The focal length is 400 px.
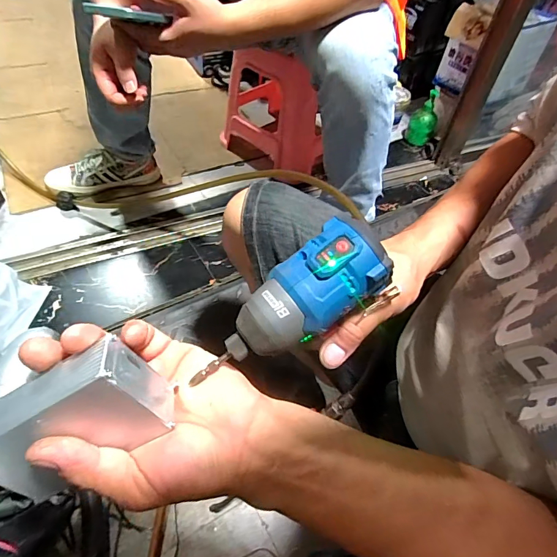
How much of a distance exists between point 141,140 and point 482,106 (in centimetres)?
94.9

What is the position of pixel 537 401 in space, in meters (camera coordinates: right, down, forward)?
(0.165, 0.078, 0.255)

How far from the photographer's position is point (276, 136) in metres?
1.079

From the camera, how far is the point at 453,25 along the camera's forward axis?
1.119m

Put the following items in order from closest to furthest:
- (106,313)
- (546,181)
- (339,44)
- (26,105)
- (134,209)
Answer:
(546,181) → (339,44) → (106,313) → (134,209) → (26,105)

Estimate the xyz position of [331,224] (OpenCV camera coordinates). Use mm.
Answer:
(37, -38, 280)

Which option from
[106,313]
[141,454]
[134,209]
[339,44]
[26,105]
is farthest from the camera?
[26,105]

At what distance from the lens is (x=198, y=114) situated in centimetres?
134.2

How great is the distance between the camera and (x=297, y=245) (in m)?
0.493

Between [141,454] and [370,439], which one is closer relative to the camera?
[141,454]

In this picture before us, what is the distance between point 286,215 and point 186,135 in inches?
35.59

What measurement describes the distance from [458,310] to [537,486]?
0.449 ft

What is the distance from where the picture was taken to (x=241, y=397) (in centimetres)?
27.1

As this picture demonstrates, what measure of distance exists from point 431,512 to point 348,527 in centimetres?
5.2

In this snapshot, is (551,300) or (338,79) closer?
(551,300)

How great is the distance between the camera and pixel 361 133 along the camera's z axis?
67.3cm

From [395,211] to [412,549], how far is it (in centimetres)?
94.8

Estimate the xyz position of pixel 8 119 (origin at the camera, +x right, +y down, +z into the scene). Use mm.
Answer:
(-806, -476, 1194)

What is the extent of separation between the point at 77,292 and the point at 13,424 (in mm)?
662

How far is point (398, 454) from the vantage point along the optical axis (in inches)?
10.78

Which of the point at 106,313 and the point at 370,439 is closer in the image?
the point at 370,439

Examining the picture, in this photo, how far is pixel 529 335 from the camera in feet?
0.828

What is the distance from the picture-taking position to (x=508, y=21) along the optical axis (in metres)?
0.980
